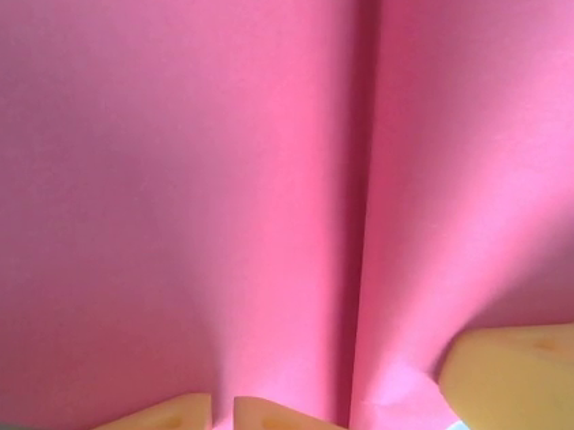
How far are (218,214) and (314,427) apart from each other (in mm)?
34

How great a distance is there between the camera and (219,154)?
71 millimetres

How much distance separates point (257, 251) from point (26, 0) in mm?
46

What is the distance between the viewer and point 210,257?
7.7 cm

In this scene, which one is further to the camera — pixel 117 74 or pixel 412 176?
pixel 412 176

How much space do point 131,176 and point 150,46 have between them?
16mm

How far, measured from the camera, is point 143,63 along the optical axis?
2.37 inches

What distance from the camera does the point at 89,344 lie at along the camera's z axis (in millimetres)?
70

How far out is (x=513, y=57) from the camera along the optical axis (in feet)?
0.26

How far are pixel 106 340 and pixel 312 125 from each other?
42 mm

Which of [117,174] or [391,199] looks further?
[391,199]

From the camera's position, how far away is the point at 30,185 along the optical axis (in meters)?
0.06

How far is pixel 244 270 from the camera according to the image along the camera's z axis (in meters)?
0.08

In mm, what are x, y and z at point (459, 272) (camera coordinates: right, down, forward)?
(28, 10, 92)

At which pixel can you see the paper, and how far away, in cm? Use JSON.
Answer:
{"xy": [135, 139], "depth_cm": 6.3}

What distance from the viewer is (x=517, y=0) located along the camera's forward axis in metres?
0.08

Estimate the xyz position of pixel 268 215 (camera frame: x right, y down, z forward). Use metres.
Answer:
(-0.003, 0.000, 0.081)

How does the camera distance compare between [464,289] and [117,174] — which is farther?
[464,289]
